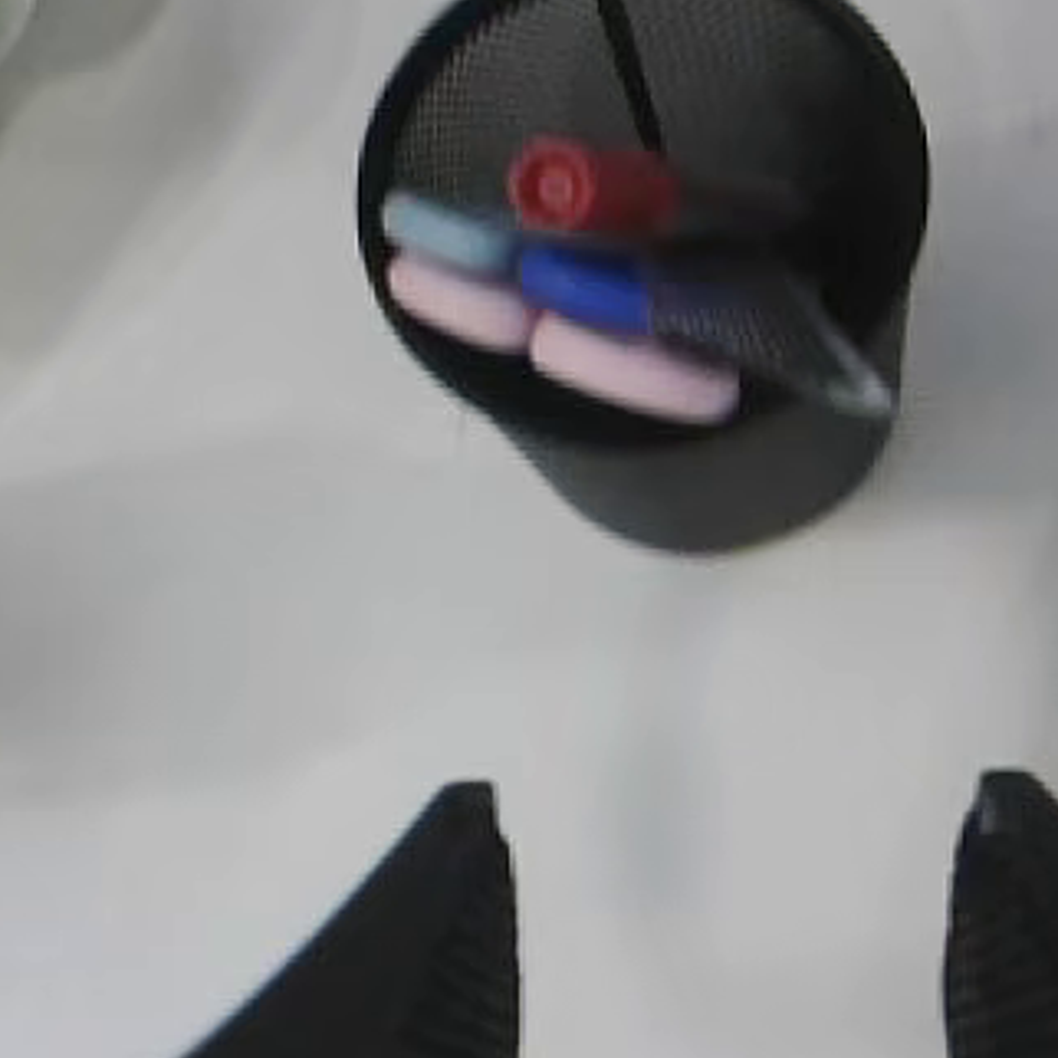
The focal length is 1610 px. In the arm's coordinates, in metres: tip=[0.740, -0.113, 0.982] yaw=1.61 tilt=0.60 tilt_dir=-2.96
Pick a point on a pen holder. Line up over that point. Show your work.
Pen holder: at (648, 254)
Where the gripper would land: (802, 781)
Error right in the image ≈ -0.016 m
Error up in the image ≈ 0.072 m
Image right, in the arm's axes = (cos(yaw), sin(yaw)) = (cos(1.61), sin(1.61)) = (-0.039, 0.999)
Image up, in the arm's axes = (-sin(yaw), cos(yaw)) = (-0.999, -0.039)
Move = error right * image right + error up * image up = -0.016 * (-0.039, 0.999) + 0.072 * (-0.999, -0.039) = (-0.071, -0.019) m
Goal = tip + move = (0.740, -0.113) + (-0.071, -0.019) = (0.669, -0.132) m
Length of the move = sqrt((-0.071)^2 + (-0.019)^2) = 0.073 m
Lined up already (within 0.02 m)? 0.073 >= 0.02, so no
